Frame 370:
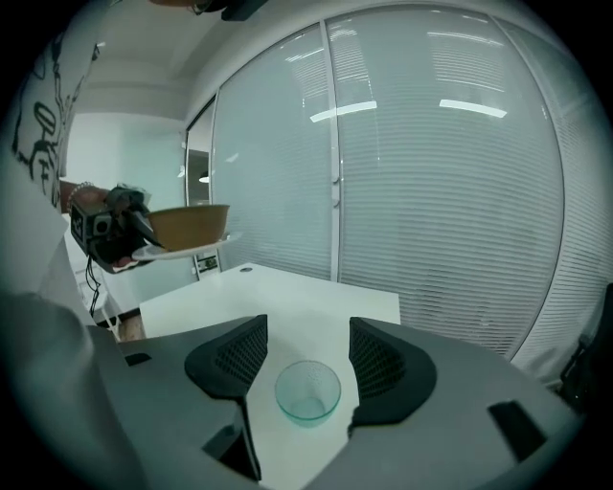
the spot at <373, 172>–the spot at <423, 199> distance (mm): 222
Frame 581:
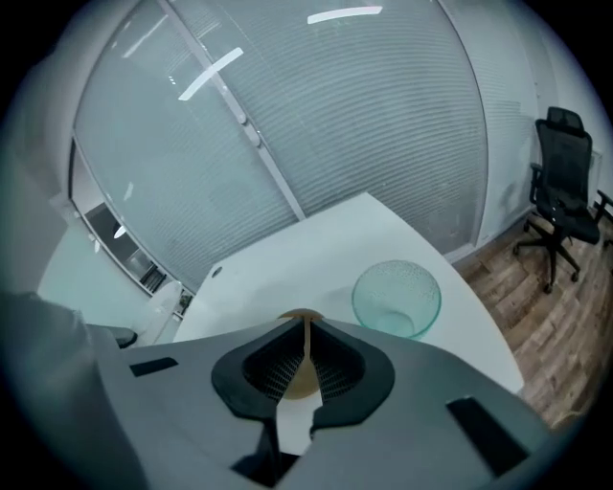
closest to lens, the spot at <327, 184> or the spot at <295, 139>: spot at <295, 139>
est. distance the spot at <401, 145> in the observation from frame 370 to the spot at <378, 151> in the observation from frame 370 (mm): 95
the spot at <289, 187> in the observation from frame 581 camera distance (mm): 553
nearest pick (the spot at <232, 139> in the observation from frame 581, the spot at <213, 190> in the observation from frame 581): spot at <232, 139> in the observation from frame 581
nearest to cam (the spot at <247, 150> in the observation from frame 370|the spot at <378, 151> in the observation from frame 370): spot at <378, 151> in the observation from frame 370
